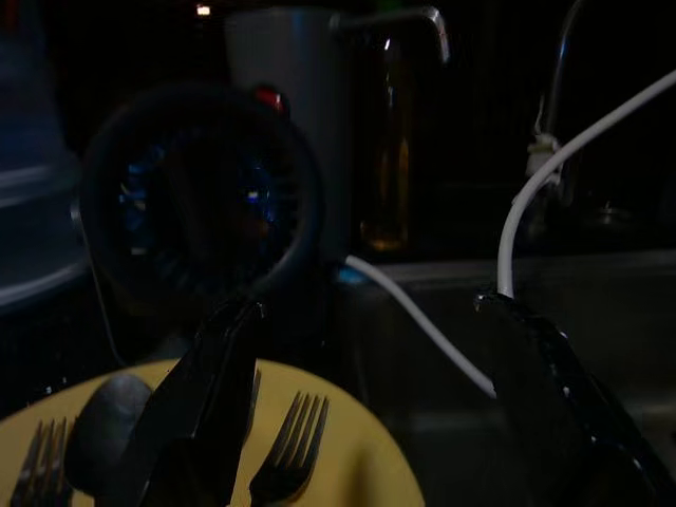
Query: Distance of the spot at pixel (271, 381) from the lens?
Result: The spot at pixel (271, 381) sits 24.2 cm from the camera.
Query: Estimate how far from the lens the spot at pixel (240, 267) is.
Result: The range from the camera to the spot at pixel (240, 267) is 28.3 cm.
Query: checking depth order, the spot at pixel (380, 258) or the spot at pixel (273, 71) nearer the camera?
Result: Of the two, the spot at pixel (380, 258) and the spot at pixel (273, 71), the one nearest the camera is the spot at pixel (273, 71).
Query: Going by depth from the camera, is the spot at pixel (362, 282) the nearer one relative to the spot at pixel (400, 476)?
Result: no
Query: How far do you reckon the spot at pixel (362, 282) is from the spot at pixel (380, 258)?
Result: The distance from the spot at pixel (362, 282) to the spot at pixel (380, 258) is 4.2 cm.
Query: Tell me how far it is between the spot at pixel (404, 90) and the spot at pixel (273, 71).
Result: The 3D distance between the spot at pixel (404, 90) and the spot at pixel (273, 71) comes to 14.0 cm.
